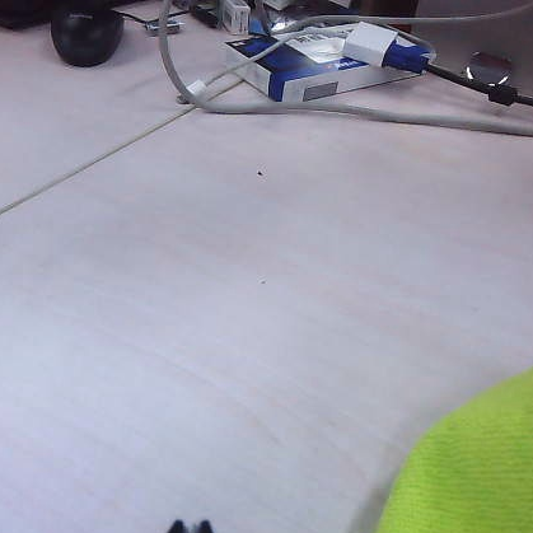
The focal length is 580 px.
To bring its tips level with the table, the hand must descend eleven centimetres.
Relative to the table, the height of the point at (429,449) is four centimetres.
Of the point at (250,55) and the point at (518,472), the point at (250,55) is lower.
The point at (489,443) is six centimetres above the table.
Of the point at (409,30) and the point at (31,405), the point at (31,405) is lower.
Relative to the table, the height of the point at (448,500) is four centimetres.
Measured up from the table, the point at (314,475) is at zero centimetres.
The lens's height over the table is twenty-one centimetres.
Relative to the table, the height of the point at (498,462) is six centimetres.
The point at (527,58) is three centimetres above the table.
